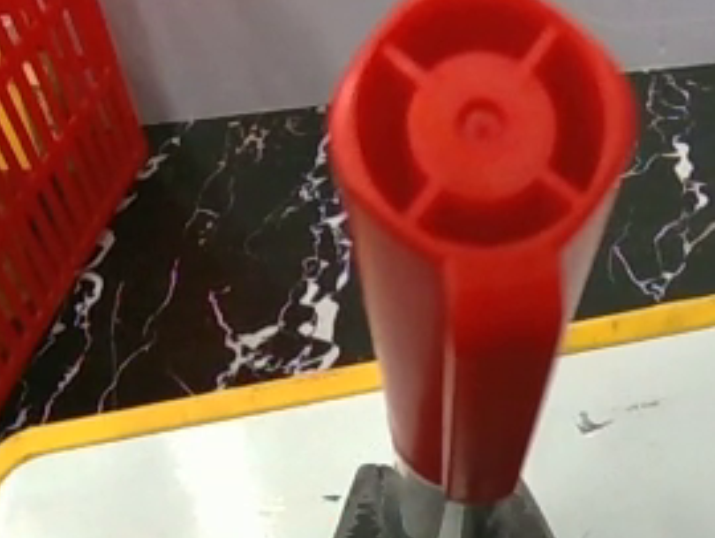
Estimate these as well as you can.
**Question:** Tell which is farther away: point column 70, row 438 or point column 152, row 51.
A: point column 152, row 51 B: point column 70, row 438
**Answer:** A

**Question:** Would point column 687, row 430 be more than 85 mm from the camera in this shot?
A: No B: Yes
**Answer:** B

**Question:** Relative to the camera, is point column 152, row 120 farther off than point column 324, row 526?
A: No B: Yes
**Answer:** B

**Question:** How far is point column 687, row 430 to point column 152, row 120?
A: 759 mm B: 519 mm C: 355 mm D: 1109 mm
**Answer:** B

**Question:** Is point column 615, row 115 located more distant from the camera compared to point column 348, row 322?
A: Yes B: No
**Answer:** B

